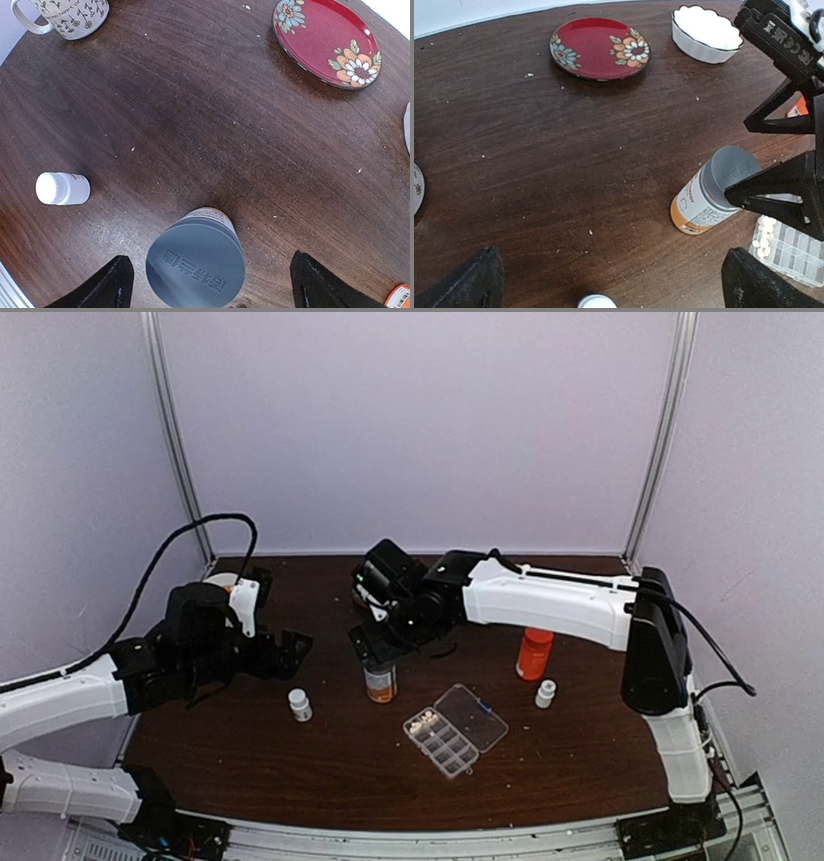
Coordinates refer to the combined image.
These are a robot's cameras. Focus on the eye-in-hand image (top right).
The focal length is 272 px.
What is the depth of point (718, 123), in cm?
37.5
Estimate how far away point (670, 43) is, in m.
0.473
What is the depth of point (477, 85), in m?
0.357
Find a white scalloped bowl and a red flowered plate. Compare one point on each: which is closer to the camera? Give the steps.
White scalloped bowl: at (707, 33), depth ≈ 49.2 cm
Red flowered plate: at (600, 48), depth ≈ 42.3 cm
Depths: 42.3 < 49.2
Closer to the camera: red flowered plate
